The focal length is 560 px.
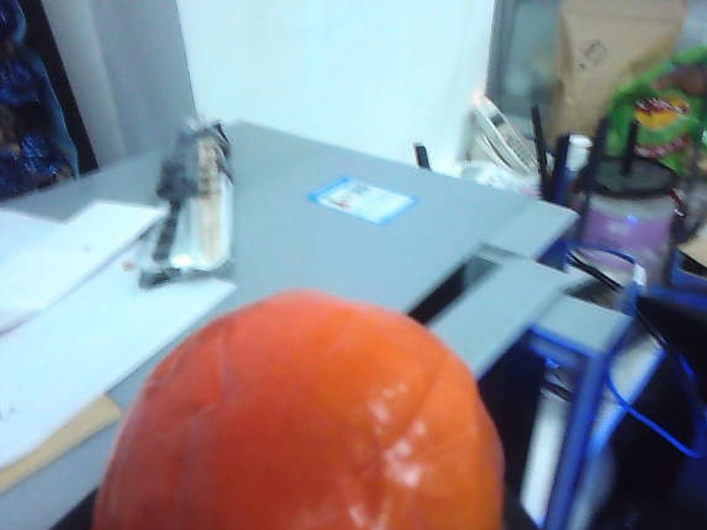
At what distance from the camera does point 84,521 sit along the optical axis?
0.09 meters

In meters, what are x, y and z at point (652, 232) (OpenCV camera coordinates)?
(0.407, -0.045, 0.766)

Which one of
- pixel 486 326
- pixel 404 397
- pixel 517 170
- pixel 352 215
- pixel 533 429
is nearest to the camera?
pixel 404 397

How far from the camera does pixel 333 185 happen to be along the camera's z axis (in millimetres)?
404

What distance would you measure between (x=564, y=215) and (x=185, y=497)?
338 mm

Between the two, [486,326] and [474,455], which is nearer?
[474,455]

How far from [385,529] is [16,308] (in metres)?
0.26

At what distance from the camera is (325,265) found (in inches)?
12.34

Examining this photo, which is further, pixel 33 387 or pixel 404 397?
pixel 33 387

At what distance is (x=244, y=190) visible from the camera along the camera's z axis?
1.303 feet

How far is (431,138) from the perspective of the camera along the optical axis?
940 mm

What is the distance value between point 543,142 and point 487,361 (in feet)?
2.26

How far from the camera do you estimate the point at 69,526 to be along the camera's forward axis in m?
0.08

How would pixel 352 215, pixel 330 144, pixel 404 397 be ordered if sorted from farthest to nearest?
pixel 330 144, pixel 352 215, pixel 404 397

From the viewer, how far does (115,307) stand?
27.8 cm

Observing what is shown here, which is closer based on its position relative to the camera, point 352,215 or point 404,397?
point 404,397

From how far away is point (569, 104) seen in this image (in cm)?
95.9

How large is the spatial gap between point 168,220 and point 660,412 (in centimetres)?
64.9

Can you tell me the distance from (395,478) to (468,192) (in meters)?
0.33

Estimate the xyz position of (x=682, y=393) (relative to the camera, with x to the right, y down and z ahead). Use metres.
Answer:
(0.395, 0.155, 0.673)

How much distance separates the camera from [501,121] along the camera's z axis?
0.99m

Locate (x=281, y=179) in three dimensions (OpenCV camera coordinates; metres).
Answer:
(-0.053, -0.063, 0.413)

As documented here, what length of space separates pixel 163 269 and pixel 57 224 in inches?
3.97
